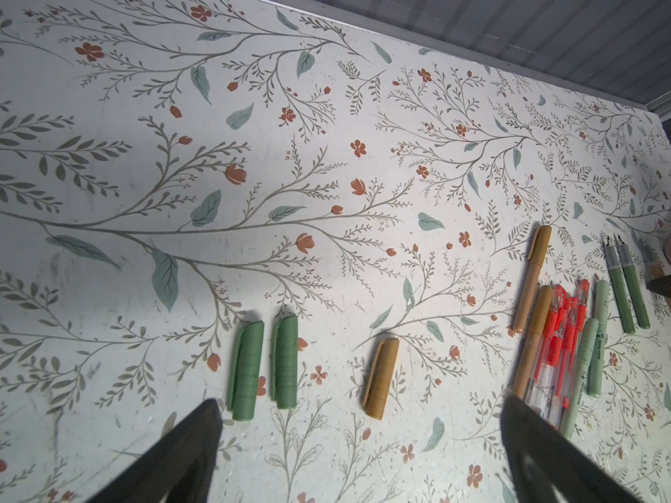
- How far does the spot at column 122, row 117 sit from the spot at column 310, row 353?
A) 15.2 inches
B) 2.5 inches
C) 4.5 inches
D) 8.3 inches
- D
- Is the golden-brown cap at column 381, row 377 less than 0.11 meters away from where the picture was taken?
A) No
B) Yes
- A
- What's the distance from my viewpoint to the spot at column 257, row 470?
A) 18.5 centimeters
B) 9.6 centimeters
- A
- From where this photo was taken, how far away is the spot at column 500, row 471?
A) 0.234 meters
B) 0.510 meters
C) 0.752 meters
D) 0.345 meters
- A
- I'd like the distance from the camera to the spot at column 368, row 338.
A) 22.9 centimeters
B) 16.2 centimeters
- A
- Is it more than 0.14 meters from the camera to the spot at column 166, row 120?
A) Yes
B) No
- A
